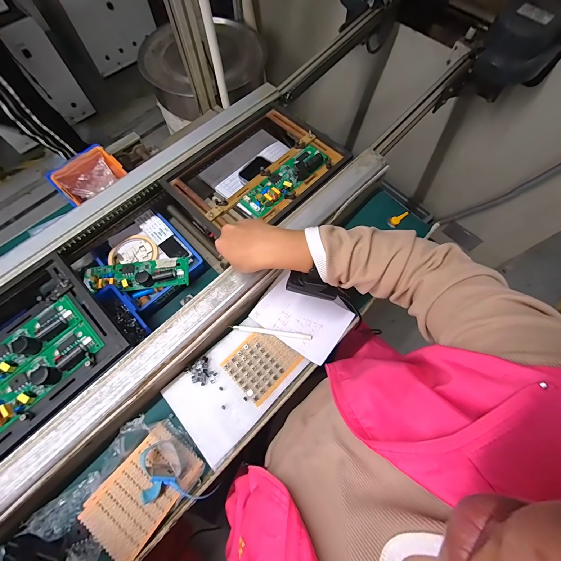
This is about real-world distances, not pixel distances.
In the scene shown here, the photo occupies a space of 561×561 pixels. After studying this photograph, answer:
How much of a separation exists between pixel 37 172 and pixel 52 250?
1662 mm

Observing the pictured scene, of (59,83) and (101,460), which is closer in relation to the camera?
(101,460)

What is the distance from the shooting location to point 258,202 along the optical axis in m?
0.489

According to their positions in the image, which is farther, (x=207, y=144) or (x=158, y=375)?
(x=207, y=144)

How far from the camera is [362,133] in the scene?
3.712 feet

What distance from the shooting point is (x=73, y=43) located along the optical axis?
6.075ft

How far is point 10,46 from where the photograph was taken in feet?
4.361

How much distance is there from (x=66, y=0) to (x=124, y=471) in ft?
8.353

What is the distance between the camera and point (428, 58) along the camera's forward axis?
0.795 m

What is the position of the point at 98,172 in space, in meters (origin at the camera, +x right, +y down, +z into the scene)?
(-0.381, -0.227, 0.574)

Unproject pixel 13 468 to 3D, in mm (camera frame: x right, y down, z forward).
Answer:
(-331, 233, 340)

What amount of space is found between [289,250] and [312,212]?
163 millimetres

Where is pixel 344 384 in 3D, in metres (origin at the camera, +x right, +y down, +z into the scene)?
(0.079, 0.128, 0.340)

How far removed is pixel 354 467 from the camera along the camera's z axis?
0.820 ft

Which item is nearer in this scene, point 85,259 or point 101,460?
point 101,460

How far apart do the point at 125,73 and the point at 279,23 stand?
1597 mm

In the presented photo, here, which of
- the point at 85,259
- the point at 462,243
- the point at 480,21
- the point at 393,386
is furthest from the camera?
the point at 462,243

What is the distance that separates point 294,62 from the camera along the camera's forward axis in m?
1.141

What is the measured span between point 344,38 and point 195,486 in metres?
0.939

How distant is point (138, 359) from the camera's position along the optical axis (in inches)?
15.14

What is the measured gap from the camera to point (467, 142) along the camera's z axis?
2.898 ft

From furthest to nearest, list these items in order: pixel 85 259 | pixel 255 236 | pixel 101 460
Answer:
pixel 85 259, pixel 101 460, pixel 255 236

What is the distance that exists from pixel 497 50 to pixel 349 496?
0.873 metres
